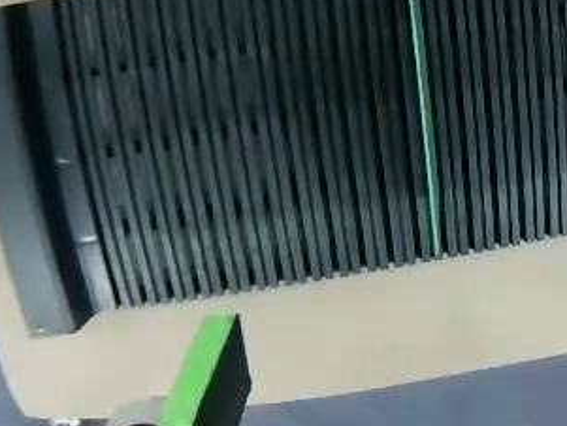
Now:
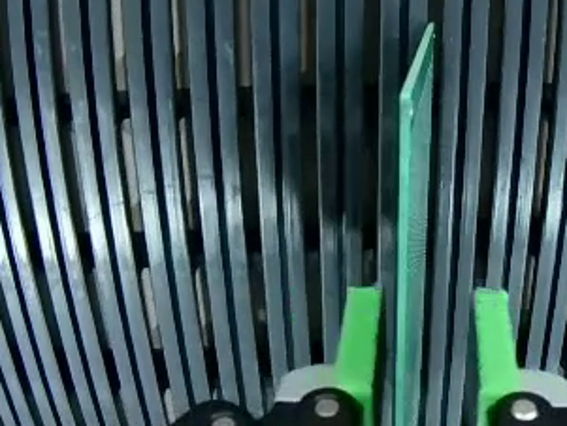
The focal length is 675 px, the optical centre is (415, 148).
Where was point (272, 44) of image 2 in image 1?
[320, 6]
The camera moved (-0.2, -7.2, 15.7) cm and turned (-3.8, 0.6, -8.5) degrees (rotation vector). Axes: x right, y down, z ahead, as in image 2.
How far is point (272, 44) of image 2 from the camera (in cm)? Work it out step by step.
Match in image 1: (320, 6)
Lens distortion: small
With the camera's turn undone = (320, 6) rotated by (3.8, -0.6, 8.5) degrees = (337, -55)
Disparity in y = -55 - 44 = -99 px
Pixels from centre = -55 - 148 = -203 px
Depth = (focal length · move down - pixels from centre · move ahead) / disparity = (675 · (-7.2) - (-203) · 15.7) / (-99) = (-4860 - (-3187.1)) / (-99) = -1672.9 / (-99) = 16.9 cm
